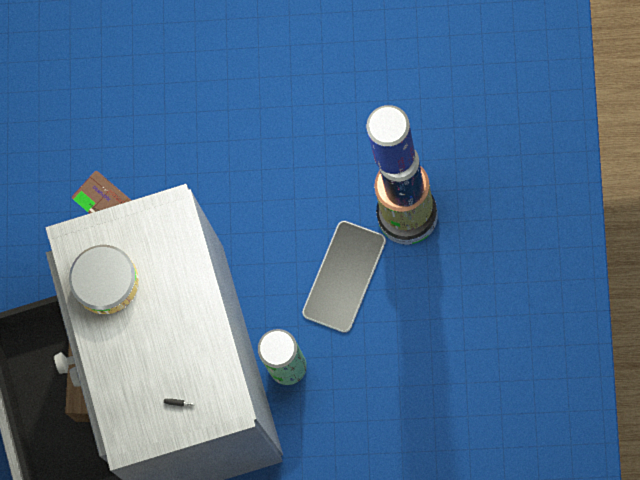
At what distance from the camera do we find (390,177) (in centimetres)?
282.2

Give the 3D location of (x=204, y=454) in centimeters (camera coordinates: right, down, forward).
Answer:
(-14.9, 27.6, 281.4)

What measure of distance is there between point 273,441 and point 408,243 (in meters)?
0.359

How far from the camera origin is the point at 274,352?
2927 millimetres

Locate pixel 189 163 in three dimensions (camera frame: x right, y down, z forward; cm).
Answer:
(-18.8, -11.0, 314.5)

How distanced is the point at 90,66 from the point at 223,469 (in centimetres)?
64.7

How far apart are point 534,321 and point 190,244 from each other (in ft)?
1.748

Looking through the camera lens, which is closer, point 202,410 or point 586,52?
point 202,410

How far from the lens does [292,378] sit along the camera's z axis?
301.2 centimetres

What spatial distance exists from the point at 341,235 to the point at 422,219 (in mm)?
130

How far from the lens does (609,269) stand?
3.970 meters

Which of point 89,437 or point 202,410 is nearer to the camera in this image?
point 202,410

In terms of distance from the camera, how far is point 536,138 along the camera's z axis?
3104 millimetres

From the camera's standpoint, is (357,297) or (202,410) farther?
(357,297)

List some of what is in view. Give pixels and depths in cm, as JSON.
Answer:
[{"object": "can", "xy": [282, 356], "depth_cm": 292.5}]

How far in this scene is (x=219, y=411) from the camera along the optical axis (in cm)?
274.4

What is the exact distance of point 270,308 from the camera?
121.29 inches

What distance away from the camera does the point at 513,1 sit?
3158 millimetres
